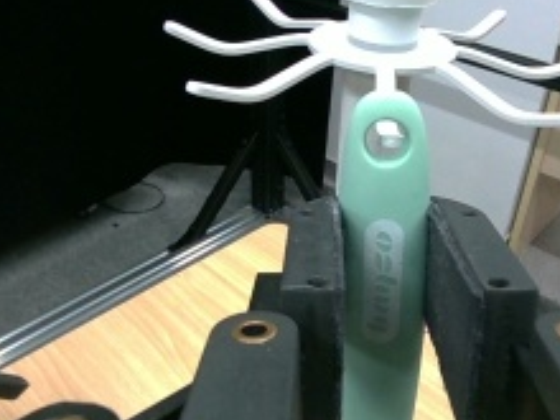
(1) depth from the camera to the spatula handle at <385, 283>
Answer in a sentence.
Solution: The photo places the spatula handle at <385, 283> at a depth of 0.11m.
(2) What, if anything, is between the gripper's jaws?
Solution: The gripper's jaws are around a mint-green utensil handle.
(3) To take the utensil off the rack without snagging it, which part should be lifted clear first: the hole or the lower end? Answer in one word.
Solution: Hole
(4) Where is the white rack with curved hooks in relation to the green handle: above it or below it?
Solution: Above the green handle
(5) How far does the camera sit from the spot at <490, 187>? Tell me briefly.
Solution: The camera is separated from the spot at <490, 187> by 1.56m.
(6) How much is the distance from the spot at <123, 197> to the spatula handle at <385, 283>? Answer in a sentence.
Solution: As the crow flies, the spot at <123, 197> to the spatula handle at <385, 283> is 1.89m.
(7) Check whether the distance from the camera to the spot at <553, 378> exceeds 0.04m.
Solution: Yes
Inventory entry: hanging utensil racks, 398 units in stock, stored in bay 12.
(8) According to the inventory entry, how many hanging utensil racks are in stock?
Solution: There are 398 units in stock.
